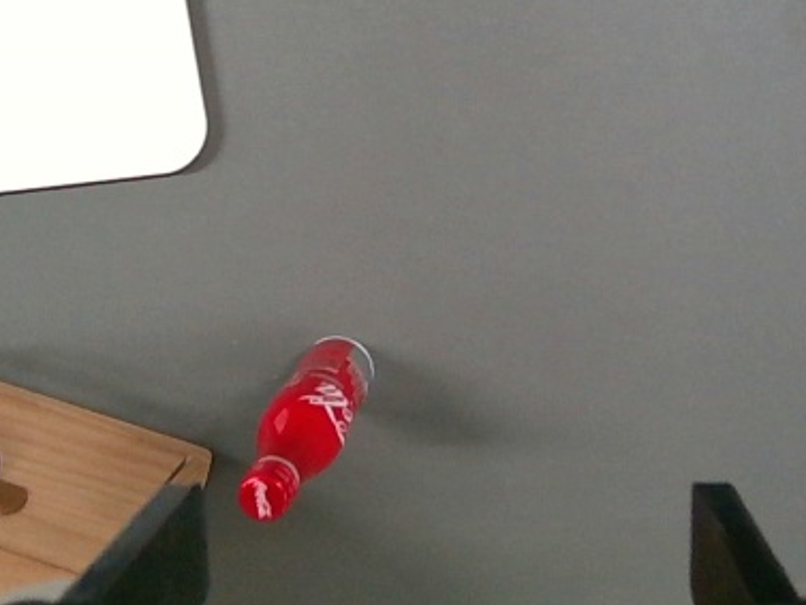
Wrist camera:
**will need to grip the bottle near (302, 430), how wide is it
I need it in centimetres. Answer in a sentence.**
The estimated width of the bottle near (302, 430) is 5.2 cm.

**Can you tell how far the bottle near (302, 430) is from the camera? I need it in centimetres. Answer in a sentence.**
The camera sees the bottle near (302, 430) at a depth of 49.6 cm.

